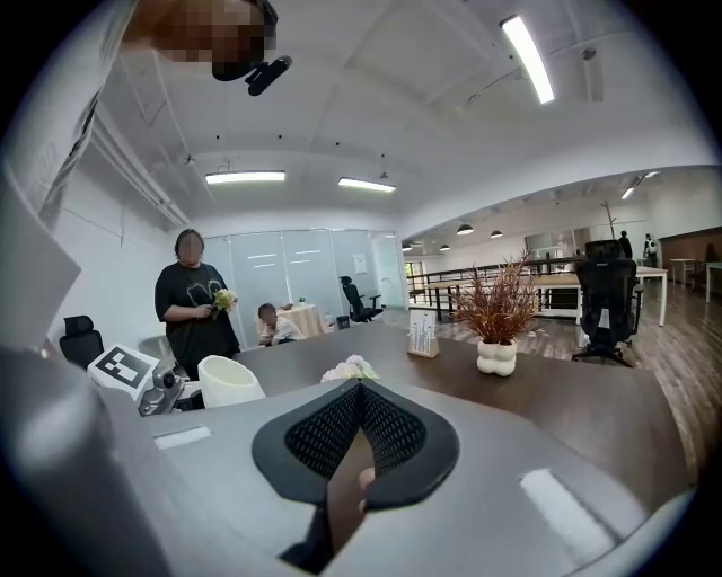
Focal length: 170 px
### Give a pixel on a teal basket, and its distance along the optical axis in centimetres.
The camera can't see the teal basket from here.

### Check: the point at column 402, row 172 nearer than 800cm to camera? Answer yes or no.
Yes

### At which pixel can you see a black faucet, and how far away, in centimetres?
This photo doesn't show any black faucet.

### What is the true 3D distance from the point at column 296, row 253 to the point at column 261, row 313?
181cm

